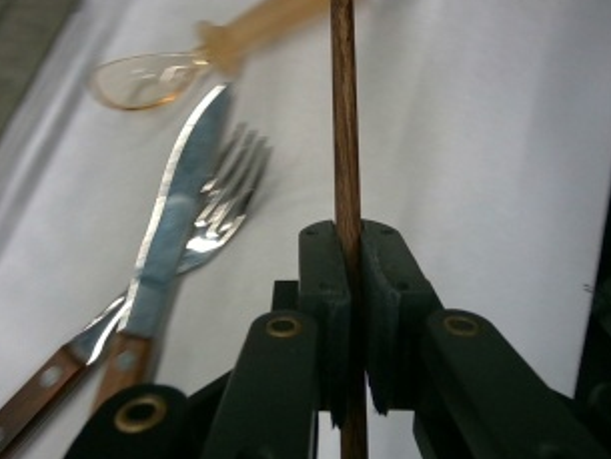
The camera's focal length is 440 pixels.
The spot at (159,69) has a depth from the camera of 19 cm.
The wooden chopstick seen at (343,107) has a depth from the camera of 11 cm.
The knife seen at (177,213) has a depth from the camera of 17 cm.
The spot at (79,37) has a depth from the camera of 20 cm.
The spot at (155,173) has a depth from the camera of 18 cm.
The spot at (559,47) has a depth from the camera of 19 cm.
